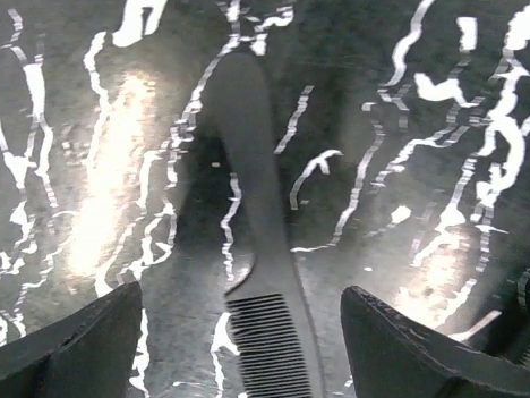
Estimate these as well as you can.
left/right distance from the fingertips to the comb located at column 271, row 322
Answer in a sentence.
Laterally, the comb located at column 271, row 322 lies away from the gripper tips by 13 mm to the right.

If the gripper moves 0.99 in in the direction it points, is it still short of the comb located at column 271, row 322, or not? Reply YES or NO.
NO

